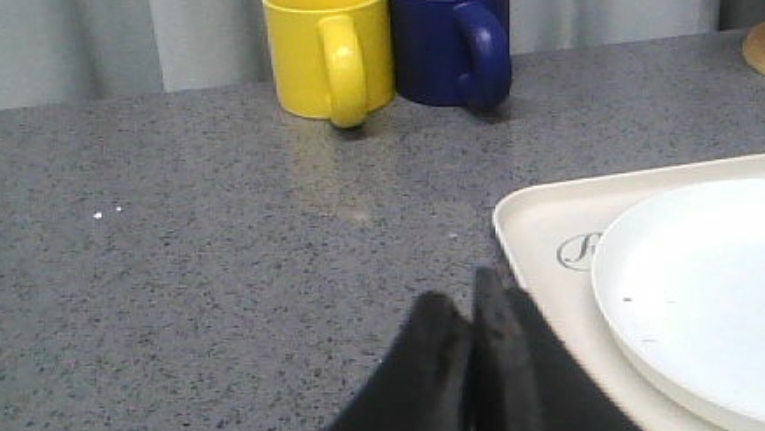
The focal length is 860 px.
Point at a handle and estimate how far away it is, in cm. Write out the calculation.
Pixel: (340, 46)
Edges: (337, 17), (351, 126)
Size in pixels = sqrt((351 - 337)**2 + (126 - 17)**2) = 110 px
Physical size ~ 7.3 cm
Distance = focal length * physical size / size in pixels = 860 * 7.3 / 110 = 57.1 cm
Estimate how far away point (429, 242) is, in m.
0.464
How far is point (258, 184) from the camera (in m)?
0.530
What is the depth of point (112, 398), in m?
0.367
